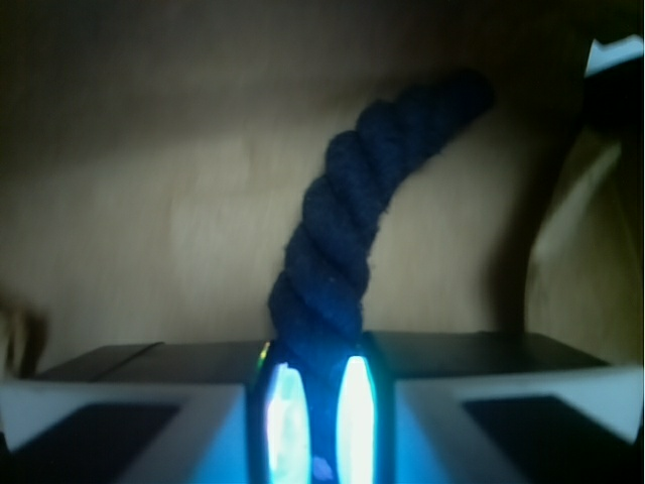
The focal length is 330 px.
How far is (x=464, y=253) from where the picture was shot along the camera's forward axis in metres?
0.078

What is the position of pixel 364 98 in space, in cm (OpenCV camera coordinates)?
(1.3, -3.5, 7.6)

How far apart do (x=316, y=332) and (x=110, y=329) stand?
4.0cm

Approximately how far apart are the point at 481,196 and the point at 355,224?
3.4 cm

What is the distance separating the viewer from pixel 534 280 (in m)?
0.071

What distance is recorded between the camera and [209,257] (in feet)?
0.223

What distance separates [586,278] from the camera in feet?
0.254

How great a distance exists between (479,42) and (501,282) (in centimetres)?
5.7

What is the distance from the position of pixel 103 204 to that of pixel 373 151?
59mm

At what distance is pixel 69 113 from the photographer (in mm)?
61

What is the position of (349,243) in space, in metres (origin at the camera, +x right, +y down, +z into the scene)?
(0.009, -0.001, 0.071)

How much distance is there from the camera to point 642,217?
8.0 cm

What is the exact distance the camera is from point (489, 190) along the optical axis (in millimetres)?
81

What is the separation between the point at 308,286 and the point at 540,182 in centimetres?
6.7

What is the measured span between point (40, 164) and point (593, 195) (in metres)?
0.129

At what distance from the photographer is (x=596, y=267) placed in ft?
0.258

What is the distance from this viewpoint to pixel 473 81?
78 mm

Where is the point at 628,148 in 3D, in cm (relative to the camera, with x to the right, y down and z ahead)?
(8.5, -2.6, 7.8)
